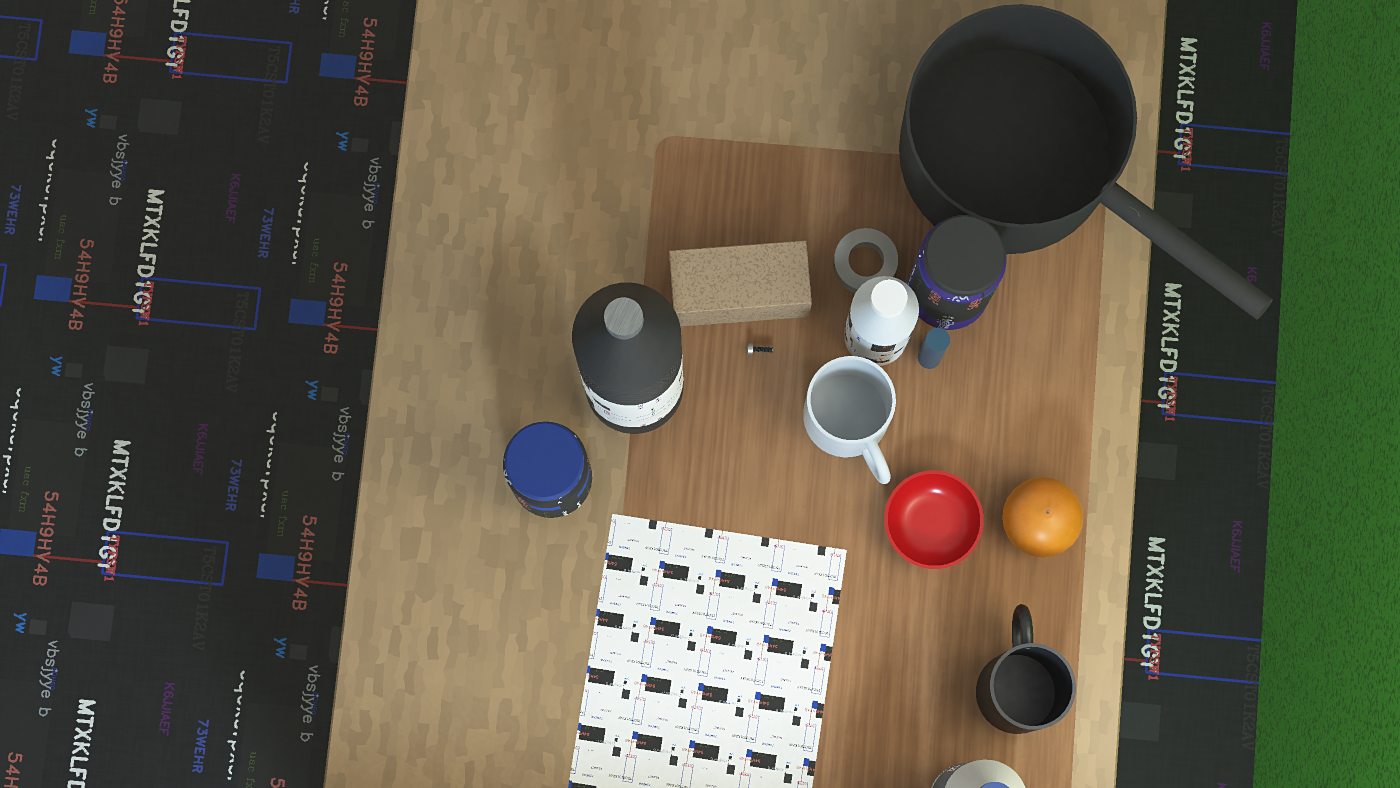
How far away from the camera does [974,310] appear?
2.153 metres

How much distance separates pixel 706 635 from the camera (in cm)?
218.4

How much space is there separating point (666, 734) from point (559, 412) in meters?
0.301

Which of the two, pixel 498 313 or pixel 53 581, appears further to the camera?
pixel 53 581

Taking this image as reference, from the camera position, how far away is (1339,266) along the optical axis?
9.264 ft

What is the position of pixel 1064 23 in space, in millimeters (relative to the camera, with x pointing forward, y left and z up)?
(2172, -319, 324)

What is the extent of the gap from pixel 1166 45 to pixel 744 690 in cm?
134.7

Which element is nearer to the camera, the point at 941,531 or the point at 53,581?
the point at 941,531

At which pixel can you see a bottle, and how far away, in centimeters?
[881, 320], 208.9 centimeters

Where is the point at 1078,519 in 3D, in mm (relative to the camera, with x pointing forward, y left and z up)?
(2148, -328, -109)

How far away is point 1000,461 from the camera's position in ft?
7.249

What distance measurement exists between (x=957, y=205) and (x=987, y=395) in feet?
0.621

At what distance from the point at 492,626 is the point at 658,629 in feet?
0.480

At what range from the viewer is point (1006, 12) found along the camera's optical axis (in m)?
2.171

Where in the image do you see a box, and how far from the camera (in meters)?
(740, 283), 2.174 meters

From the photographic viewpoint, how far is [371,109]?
316.4 cm

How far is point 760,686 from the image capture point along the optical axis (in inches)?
85.67

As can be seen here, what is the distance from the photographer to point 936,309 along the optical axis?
84.90 inches

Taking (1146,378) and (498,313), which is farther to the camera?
(1146,378)
